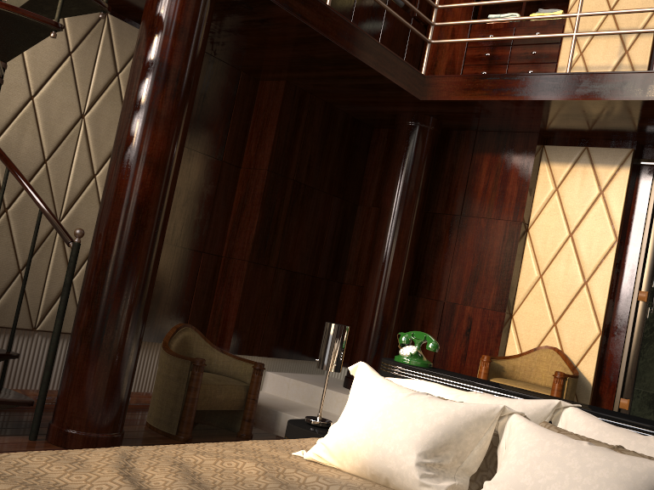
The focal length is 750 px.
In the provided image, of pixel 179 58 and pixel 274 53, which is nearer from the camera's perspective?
pixel 179 58

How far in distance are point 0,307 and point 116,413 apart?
3.26 feet

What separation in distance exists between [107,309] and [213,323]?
170 centimetres

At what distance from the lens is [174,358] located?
3.91 metres

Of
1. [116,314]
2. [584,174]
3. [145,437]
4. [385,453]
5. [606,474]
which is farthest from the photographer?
[584,174]

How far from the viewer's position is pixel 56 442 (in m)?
3.27

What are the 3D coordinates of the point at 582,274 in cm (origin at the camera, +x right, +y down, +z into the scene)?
(162, 19, 474)

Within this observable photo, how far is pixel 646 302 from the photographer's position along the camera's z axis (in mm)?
4636

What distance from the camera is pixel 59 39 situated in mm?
3963

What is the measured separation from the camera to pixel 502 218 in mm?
5029

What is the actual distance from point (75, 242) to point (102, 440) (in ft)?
2.85

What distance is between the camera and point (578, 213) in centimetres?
481

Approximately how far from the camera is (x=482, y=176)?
5.17 meters

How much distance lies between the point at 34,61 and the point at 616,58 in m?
3.50

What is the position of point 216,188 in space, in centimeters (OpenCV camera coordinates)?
(-72, -37, 493)

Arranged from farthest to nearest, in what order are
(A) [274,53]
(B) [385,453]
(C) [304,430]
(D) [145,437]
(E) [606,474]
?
(A) [274,53], (D) [145,437], (C) [304,430], (B) [385,453], (E) [606,474]

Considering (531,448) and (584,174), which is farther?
(584,174)

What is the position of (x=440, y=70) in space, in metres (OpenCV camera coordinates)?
(0.86, -1.32, 5.70)

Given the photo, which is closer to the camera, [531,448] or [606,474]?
[606,474]

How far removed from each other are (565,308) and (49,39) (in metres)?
3.39

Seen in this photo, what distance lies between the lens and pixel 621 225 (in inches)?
183

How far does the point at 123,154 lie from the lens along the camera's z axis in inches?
133

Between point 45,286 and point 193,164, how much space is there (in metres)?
1.20
